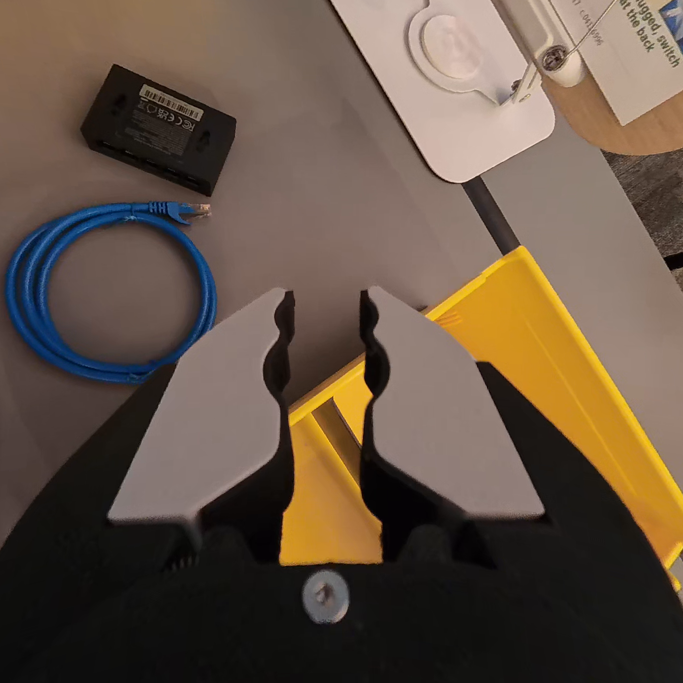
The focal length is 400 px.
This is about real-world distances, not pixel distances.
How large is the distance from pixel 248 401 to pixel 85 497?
32 millimetres

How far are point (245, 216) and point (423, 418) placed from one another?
0.817 ft

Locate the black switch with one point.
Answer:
(159, 129)

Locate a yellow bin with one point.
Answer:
[526,382]

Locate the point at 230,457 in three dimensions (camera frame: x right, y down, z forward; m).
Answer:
(-0.020, 0.021, 0.073)

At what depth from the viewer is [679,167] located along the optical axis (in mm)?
1574

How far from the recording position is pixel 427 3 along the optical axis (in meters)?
0.356

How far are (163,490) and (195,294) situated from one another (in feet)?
0.736

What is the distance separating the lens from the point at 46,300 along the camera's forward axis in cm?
23.8

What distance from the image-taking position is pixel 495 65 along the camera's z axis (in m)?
0.370

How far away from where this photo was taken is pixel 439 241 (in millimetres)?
339

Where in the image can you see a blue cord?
[61,335]

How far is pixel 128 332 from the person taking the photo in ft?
0.842

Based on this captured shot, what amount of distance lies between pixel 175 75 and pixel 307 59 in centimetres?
10.7

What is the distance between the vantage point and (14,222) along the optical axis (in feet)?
0.791

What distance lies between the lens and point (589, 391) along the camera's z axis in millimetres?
257

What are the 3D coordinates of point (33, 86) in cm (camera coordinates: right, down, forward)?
(-20.6, -17.0, 25.0)
